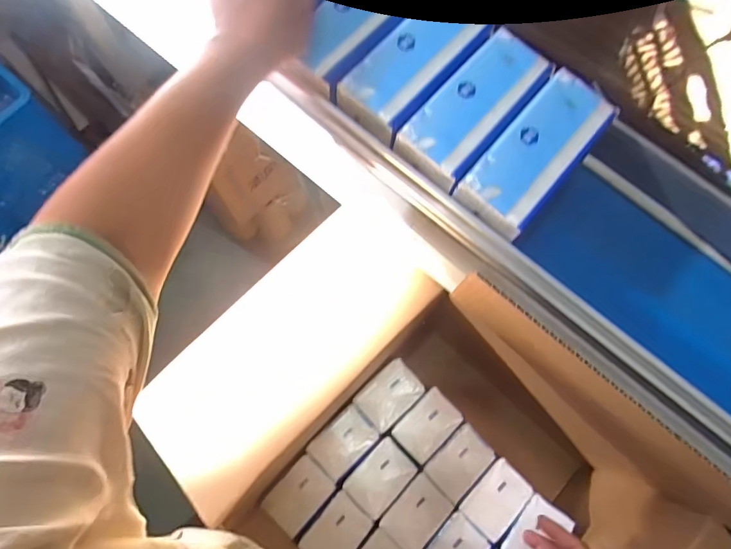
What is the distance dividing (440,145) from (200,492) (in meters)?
0.417

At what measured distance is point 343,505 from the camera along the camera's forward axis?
59.3 centimetres

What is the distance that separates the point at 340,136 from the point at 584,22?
116.8 centimetres

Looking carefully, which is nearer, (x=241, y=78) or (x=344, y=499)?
(x=241, y=78)

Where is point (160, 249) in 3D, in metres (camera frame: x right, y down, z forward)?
(-0.130, -0.016, 0.285)

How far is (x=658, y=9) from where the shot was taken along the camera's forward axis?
1.059m

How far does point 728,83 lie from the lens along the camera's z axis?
42.22 inches

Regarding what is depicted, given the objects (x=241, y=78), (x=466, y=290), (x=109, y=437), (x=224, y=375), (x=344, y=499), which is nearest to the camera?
(x=109, y=437)

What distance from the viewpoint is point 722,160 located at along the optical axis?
1291 mm

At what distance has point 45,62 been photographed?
1.018 metres

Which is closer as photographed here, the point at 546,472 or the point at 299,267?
the point at 299,267

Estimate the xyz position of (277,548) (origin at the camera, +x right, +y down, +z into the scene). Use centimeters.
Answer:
(-10.9, 34.2, 56.2)

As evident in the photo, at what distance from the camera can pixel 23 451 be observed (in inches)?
6.05

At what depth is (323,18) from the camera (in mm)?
384

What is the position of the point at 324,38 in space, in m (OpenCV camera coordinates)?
(-0.035, -0.198, 0.378)

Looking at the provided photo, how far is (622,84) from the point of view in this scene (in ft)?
4.009

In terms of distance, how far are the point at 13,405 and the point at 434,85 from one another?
34.3cm

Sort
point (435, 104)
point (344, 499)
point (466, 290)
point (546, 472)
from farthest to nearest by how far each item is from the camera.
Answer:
point (546, 472), point (344, 499), point (466, 290), point (435, 104)

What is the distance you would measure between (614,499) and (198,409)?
0.551 metres

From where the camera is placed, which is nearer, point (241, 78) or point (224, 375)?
point (241, 78)

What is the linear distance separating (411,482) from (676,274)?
1.322ft

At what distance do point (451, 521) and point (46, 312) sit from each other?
0.562 m

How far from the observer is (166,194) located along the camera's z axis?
0.924 ft
